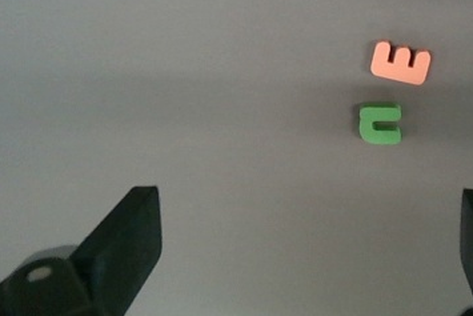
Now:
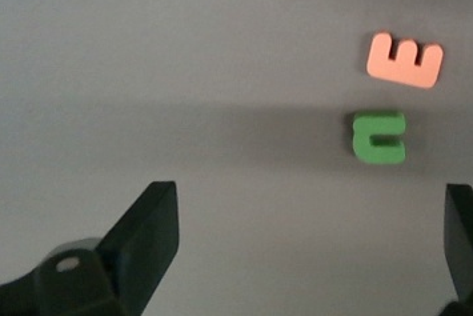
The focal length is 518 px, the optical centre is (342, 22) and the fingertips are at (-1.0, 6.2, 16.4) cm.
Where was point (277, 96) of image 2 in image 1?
[299, 89]
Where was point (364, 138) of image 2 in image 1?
[368, 123]
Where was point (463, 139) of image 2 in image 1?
[448, 124]
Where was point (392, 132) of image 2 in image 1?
[390, 119]
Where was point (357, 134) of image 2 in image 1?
[363, 120]
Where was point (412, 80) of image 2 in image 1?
[406, 78]
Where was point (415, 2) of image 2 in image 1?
[408, 17]
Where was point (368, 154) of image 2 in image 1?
[371, 136]
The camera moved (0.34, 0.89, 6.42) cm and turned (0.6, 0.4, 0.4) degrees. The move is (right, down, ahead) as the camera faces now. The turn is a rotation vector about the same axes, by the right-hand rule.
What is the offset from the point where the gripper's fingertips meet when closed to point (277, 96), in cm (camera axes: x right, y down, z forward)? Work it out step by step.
In image 1: (299, 89)
Lens distortion: small
Corrected for the turn = (299, 89) rotated by (-0.6, -0.4, -0.4) degrees = (296, 95)
Parallax in x = 296 - 277 = 19 px
Pixels from centre = 296 - 342 = -46 px
Depth = (focal length * move right - pixels from centre * move ahead) / parallax = (518 * 0.34 - (-46) * 6.42) / 19 = (176.12 - (-295.32)) / 19 = 471.44 / 19 = 24.8 cm
Right of the camera = (x - centre x) * depth / focal length = (277 - 342) * 24.8 / 518 = -3.1 cm
Down from the camera = (y - centre y) * depth / focal length = (96 - 22) * 24.8 / 518 = 3.5 cm
From the fingertips = (right, down, depth) - fingertips = (-3.1, 3.5, 24.8) - (-1.0, 6.2, 16.4) = (-2.1, -2.7, 8.4) cm
Would the fingertips close on that exact spot? no
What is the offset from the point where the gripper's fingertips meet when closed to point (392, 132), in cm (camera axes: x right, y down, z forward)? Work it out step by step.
In image 1: (390, 119)
Lens distortion: small
Corrected for the turn = (390, 119) rotated by (-0.6, -0.4, -0.4) degrees = (387, 124)
Parallax in y = 124 - 132 = -8 px, too small to triangulate
Estimated depth: about 23.8 cm
Right of the camera = (x - centre x) * depth / focal length = (392 - 342) * 23.8 / 518 = 2.3 cm
Down from the camera = (y - centre y) * depth / focal length = (132 - 22) * 23.8 / 518 = 5.1 cm
From the fingertips = (right, down, depth) - fingertips = (2.3, 5.1, 23.8) - (-1.0, 6.2, 16.4) = (3.3, -1.1, 7.4) cm
Would the fingertips close on that exact spot? no
